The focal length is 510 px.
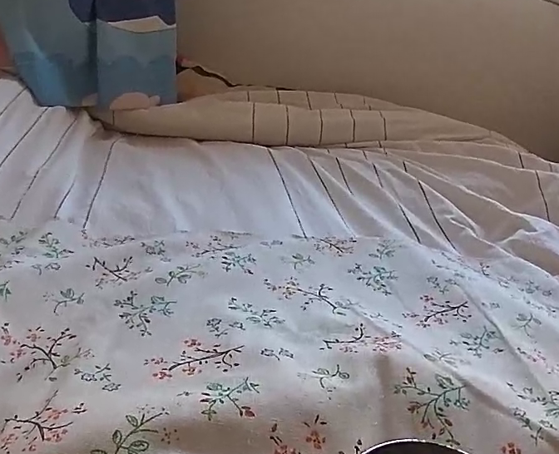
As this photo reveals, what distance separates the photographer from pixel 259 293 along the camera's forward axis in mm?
416

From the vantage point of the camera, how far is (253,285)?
0.428 metres

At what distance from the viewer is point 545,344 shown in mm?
371

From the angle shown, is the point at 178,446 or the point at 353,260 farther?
the point at 353,260

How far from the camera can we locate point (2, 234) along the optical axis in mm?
471

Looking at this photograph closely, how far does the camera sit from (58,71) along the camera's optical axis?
777 millimetres

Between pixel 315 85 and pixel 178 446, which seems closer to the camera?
pixel 178 446

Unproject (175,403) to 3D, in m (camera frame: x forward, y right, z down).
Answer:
(0.249, -0.054, 0.090)

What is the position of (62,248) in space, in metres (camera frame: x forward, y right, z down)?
(0.459, -0.205, 0.014)

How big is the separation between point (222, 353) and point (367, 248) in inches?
10.01

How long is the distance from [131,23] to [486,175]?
0.630 meters

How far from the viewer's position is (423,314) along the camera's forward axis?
41.6cm

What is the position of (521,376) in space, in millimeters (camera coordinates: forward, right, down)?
(321, 172, 96)

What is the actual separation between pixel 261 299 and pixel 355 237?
7.11 inches

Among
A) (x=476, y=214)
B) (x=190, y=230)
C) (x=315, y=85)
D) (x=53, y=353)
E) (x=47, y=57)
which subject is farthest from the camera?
(x=315, y=85)

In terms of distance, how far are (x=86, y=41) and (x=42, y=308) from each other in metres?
0.601

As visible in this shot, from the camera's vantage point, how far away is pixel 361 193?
67.4cm

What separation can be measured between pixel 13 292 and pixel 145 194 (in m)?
0.281

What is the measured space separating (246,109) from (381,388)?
25.01 inches

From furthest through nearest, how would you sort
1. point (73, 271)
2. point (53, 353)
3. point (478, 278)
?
1. point (478, 278)
2. point (73, 271)
3. point (53, 353)

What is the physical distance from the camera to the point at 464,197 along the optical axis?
2.258 feet

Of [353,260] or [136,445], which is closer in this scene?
[136,445]

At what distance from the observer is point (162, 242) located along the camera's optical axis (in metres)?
0.483
